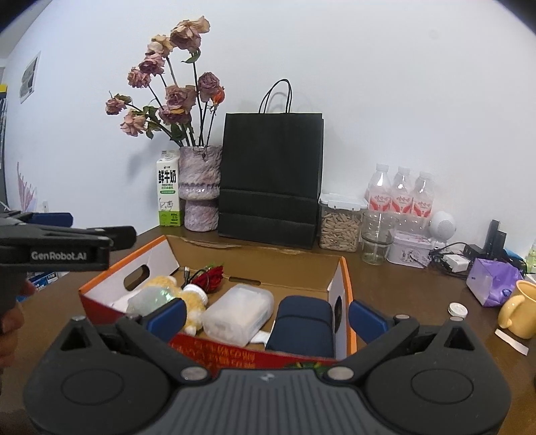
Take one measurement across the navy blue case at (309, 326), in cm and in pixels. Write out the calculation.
True span ≈ 6.9 cm
Opposite edges: (275, 321), (333, 330)
Span in the image = sqrt((333 - 275)^2 + (330 - 321)^2) = 59 px
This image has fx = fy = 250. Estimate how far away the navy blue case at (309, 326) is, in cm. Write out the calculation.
Depth = focal length * true span / span in the image = 250 * 6.9 / 59 = 29.2 cm
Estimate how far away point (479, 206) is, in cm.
53.4
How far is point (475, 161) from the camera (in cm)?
49.8
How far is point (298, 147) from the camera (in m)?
0.539
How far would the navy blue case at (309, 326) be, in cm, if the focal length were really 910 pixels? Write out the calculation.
Depth = focal length * true span / span in the image = 910 * 6.9 / 59 = 106.4 cm
